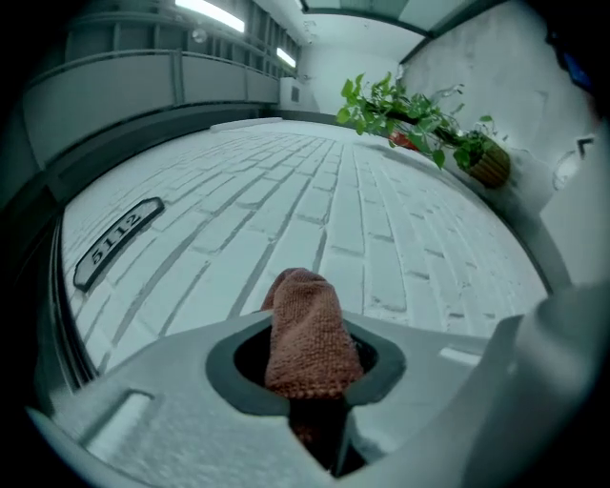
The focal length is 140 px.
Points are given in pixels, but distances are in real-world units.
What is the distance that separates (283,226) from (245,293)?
0.391 feet

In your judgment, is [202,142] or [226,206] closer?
[226,206]

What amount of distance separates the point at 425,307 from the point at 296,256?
190 mm

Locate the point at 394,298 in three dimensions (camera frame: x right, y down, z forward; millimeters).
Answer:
(113, 73, 158)

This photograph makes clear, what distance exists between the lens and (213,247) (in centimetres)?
18.5

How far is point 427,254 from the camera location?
221mm

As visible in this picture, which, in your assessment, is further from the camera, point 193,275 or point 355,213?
point 355,213

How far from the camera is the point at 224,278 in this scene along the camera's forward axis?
15.6 cm

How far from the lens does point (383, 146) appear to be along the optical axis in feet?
3.816

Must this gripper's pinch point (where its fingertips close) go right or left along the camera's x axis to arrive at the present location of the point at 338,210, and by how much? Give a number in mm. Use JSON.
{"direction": "right", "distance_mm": 59}

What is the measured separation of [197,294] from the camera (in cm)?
13.6

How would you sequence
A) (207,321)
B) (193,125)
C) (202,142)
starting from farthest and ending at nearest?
(193,125)
(202,142)
(207,321)

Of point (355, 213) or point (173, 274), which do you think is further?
point (355, 213)

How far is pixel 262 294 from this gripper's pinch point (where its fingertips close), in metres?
0.068

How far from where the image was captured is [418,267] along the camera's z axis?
0.197 m

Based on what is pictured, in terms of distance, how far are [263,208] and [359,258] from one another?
0.188 meters

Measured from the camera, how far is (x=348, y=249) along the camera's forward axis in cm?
20.9

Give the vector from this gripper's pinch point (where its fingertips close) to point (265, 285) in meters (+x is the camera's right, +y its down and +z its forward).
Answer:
(-0.053, -0.003, 0.048)

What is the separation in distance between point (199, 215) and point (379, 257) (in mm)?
317

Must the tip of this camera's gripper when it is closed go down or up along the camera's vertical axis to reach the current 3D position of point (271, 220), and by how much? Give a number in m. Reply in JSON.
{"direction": "up", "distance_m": 0.088}

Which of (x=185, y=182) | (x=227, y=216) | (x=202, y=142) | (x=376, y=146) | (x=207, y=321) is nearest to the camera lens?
(x=207, y=321)

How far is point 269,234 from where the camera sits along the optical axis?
213 mm

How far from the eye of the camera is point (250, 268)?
0.558 feet

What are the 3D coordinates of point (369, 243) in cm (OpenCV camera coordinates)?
(10.5, 0.4, 22.3)

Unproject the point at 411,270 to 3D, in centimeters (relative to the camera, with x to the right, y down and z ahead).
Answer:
(16.5, 4.5, 19.2)

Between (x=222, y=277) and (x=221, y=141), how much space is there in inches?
36.52

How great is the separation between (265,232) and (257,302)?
109 mm
